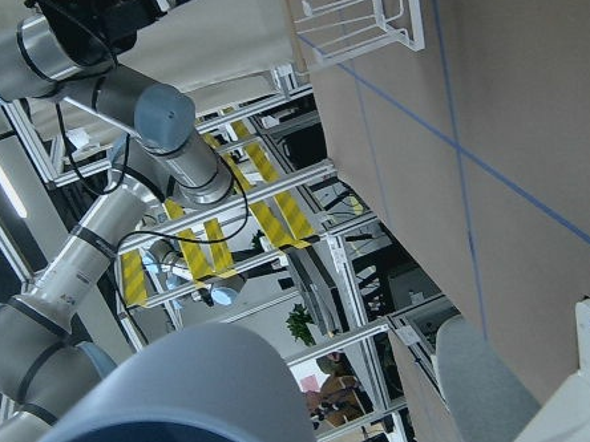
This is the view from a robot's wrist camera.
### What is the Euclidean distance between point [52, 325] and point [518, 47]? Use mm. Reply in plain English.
In the real scene, point [52, 325] and point [518, 47] are separated by 626mm, point to point.

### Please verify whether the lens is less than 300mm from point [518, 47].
nope

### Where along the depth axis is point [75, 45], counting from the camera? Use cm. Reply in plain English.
From the lens, point [75, 45] is about 60.7cm away.

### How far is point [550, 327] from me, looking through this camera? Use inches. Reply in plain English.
The distance from the camera to point [550, 327] is 29.1in.

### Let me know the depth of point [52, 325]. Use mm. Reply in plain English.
The distance from the camera to point [52, 325] is 772mm.

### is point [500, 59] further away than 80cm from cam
nope

